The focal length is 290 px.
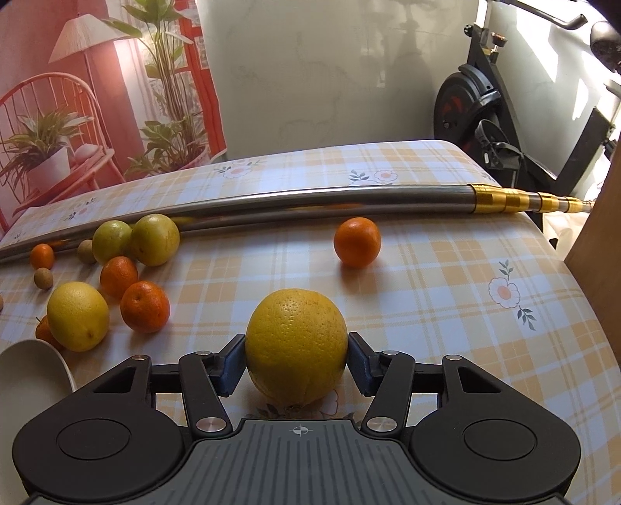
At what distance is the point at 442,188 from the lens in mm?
239

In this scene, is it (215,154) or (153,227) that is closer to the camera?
(153,227)

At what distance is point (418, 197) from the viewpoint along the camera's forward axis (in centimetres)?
24.1

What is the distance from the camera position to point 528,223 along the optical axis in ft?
0.768

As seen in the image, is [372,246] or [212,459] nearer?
[212,459]

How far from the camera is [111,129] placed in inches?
26.65

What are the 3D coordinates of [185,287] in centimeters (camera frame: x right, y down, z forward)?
(-9.2, 1.3, 22.7)

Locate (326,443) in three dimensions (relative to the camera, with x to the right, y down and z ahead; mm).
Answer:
(6, 35, 52)

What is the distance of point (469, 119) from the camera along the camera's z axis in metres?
0.744

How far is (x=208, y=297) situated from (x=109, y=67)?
2.853 ft

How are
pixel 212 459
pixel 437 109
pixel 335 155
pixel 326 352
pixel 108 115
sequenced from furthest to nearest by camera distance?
1. pixel 437 109
2. pixel 108 115
3. pixel 335 155
4. pixel 326 352
5. pixel 212 459

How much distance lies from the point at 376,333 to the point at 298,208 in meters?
0.130

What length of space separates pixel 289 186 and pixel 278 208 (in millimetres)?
73

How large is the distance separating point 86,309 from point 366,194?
24.7cm

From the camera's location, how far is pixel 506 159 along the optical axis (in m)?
0.487

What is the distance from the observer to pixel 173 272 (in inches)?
9.51

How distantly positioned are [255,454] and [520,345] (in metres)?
0.195

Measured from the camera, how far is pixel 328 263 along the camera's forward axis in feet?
0.745

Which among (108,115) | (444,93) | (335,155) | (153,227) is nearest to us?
(153,227)

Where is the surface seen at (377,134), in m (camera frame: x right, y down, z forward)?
(0.388, -0.659, 1.247)

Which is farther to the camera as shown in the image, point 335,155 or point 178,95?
point 178,95

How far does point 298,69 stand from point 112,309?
1.223m

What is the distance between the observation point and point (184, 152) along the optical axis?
0.963 metres
